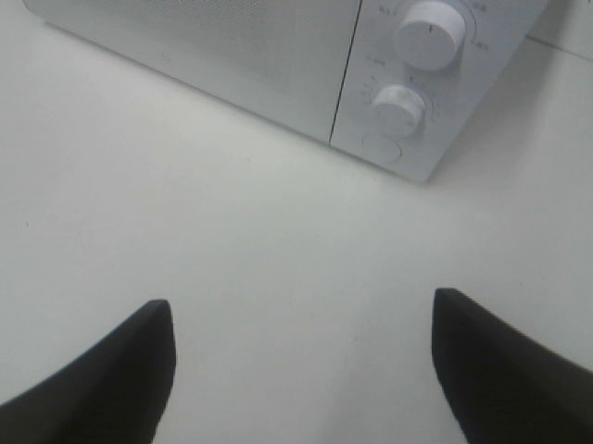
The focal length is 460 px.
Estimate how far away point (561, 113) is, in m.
0.491
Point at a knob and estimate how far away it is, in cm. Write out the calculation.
Pixel: (429, 36)
Edge pixels: (398, 24), (461, 45)
Apparent size = √((461 − 398)² + (45 − 24)²) = 66 px
Real size ≈ 3.8 cm
Distance = focal length × real size / apparent size = 460 × 3.8 / 66 = 26.5 cm
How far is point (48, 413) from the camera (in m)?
0.069
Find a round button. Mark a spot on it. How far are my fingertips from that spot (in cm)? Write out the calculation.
Where the fingertips would meet: pixel (297, 325), depth ≈ 12.0 cm
Round button: pixel (382, 150), depth ≈ 39.9 cm
Ahead = object depth − fingertip depth = 39.9 − 12.0 = 27.9 cm
Right of the fingertips ≈ 7.3 cm
Down from the fingertips ≈ -7.9 cm
Straight-line distance = √(ahead² + right² + down²) = √(27.9² + 7.3² + (-7.9)²) = 29.9 cm
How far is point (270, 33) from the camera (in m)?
0.348
